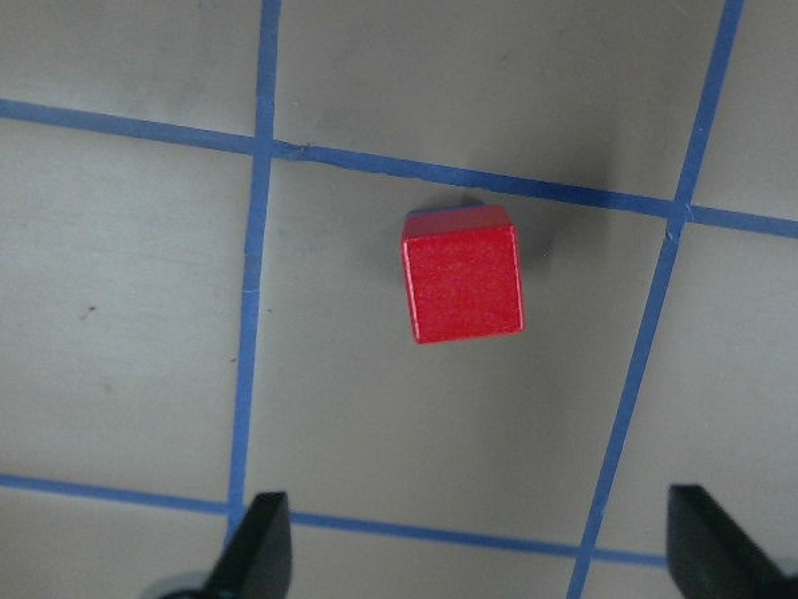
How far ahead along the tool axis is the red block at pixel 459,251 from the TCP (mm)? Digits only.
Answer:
110
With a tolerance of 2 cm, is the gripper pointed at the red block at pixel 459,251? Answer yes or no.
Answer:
no
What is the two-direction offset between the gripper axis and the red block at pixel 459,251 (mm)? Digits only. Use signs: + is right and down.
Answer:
(1, -57)
